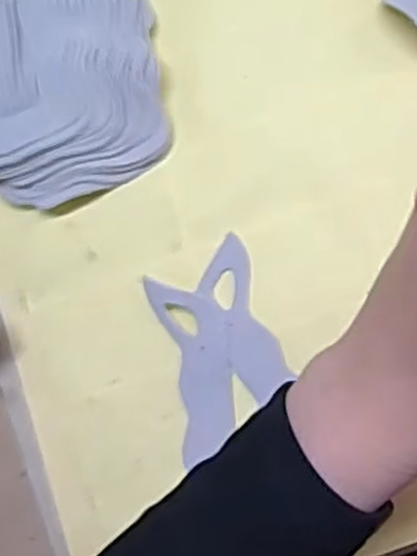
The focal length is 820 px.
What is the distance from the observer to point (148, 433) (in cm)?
38.4

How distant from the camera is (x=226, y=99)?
0.40 meters

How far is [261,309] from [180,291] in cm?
3.8

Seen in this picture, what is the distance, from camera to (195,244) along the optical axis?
0.39 meters

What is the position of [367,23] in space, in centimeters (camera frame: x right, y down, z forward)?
(7.7, -12.4, 38.8)

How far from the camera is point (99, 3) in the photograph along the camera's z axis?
0.39m

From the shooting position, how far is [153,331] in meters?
0.39

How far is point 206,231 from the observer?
39.0 centimetres

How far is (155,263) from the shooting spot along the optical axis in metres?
0.39

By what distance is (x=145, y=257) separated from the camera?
1.281 ft

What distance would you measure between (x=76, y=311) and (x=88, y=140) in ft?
0.26

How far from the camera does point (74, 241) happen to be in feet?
1.30

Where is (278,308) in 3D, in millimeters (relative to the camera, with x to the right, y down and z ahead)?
(33, 14, 383)

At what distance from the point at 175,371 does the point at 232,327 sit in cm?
3.3

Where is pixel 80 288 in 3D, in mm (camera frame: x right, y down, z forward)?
(-59, 5, 394)

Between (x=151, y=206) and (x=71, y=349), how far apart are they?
0.252 ft

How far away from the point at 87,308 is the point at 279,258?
93mm

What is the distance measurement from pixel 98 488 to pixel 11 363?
7.1cm
